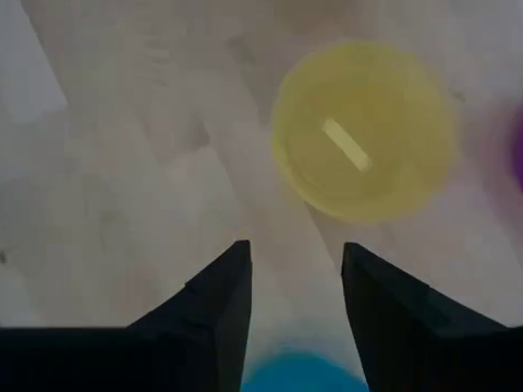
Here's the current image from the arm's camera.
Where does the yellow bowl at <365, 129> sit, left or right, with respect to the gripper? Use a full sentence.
Relative to the gripper, the yellow bowl at <365, 129> is on the right.
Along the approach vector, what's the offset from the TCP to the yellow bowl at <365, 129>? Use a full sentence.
Depth-wise, along the approach, the yellow bowl at <365, 129> lies in front of the fingers by 174 millimetres.
